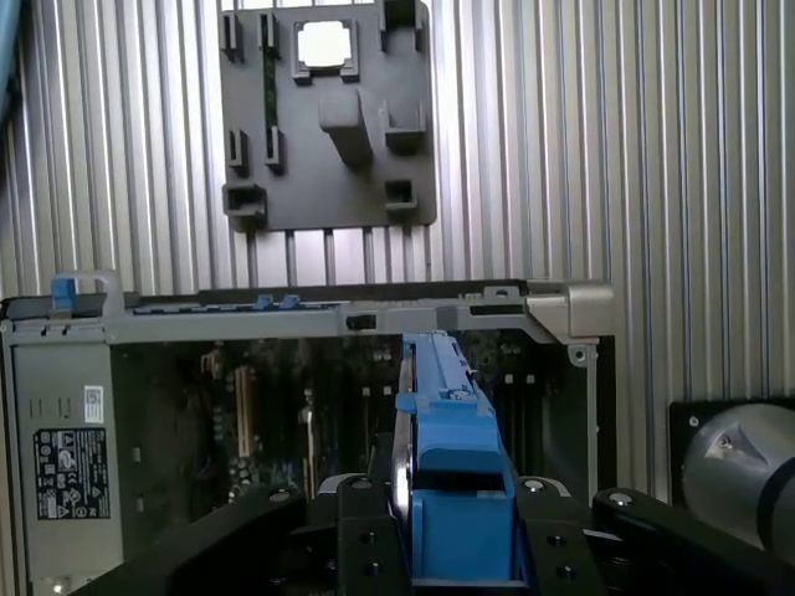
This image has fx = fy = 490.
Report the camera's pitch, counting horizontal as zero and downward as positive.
88 degrees
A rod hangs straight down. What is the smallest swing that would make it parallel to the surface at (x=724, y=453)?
17 degrees
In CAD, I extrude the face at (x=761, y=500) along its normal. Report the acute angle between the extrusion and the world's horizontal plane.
4 degrees
